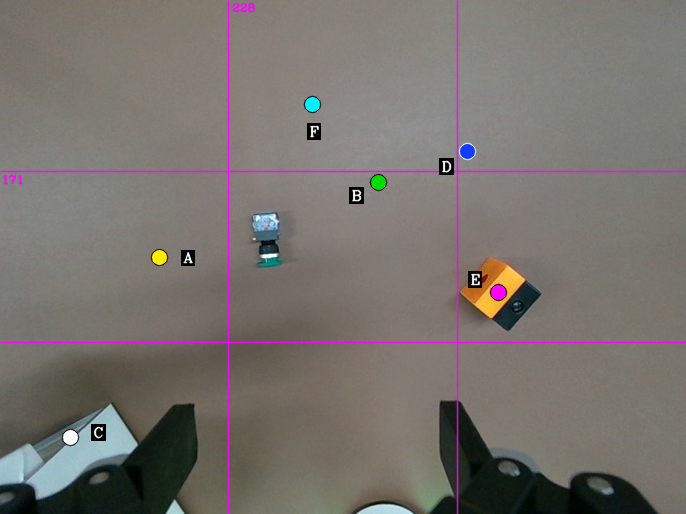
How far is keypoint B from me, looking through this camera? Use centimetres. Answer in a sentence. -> The distance between the camera and keypoint B comes out to 61.5cm.
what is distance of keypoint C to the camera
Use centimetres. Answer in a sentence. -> The distance between the lens and keypoint C is 58.5cm.
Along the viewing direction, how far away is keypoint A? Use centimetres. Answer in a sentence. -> The picture puts keypoint A at a depth of 63.2cm.
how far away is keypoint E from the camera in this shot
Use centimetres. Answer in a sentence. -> The depth of keypoint E is 56.9cm.
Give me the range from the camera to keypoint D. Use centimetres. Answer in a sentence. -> The distance between the camera and keypoint D comes out to 60.8cm.
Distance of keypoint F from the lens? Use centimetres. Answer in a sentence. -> From the lens, keypoint F is about 59.6cm away.
